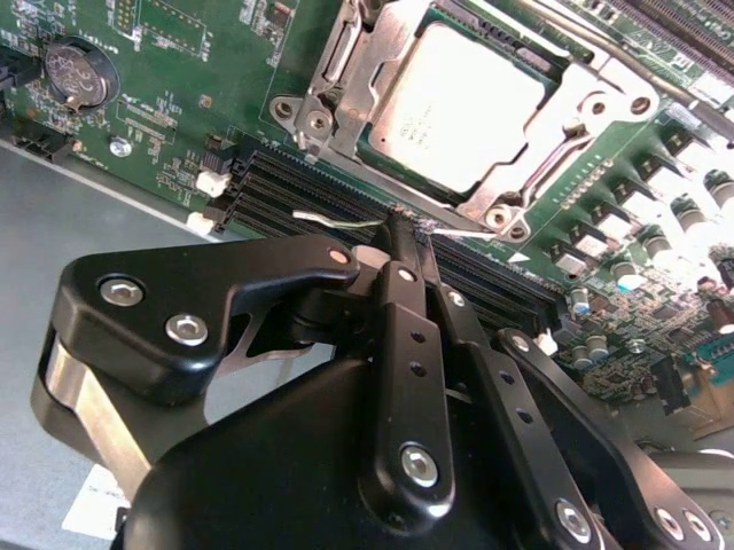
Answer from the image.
depth of the green circuit board near (x=172, y=69) (cm)	14.8
the cpu cover near (x=579, y=120) depth (from camera) (cm)	13.5
depth reading for point (x=26, y=44) (cm)	15.1
farther from lens, point (x=517, y=358) or the small square cpu near (x=460, y=103)	small square cpu near (x=460, y=103)
